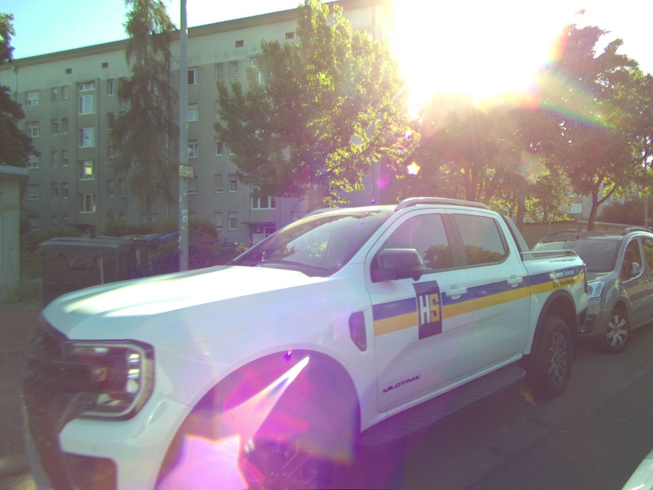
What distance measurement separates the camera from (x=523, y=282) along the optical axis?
348 cm

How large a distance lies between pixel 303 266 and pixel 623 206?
59.9 metres

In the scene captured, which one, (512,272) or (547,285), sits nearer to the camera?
(512,272)

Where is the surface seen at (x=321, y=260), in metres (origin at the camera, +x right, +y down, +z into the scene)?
(-0.03, 0.10, 2.60)

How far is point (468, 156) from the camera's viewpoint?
2194 cm

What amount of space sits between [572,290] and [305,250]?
3.03 metres

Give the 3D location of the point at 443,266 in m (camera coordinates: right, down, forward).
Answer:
(0.86, 0.15, 2.93)

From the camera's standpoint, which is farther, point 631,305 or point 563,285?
point 631,305

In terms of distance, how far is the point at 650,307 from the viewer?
619 cm

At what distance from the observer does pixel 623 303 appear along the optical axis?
5752 millimetres

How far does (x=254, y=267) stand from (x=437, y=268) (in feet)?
4.13

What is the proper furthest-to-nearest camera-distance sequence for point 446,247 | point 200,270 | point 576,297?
point 576,297 > point 446,247 > point 200,270

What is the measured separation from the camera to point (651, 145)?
63.1ft

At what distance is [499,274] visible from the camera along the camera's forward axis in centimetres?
325

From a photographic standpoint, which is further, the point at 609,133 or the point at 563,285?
the point at 609,133

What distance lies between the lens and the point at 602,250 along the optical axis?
25.0ft

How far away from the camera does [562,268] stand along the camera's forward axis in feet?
13.1

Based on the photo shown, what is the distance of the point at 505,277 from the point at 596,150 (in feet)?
47.4

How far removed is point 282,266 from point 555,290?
2.82 m

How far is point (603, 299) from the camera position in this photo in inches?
206

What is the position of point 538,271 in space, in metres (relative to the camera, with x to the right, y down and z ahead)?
(1.98, 0.24, 3.70)

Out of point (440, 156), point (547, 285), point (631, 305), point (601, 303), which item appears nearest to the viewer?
point (547, 285)

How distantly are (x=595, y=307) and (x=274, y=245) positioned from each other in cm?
450
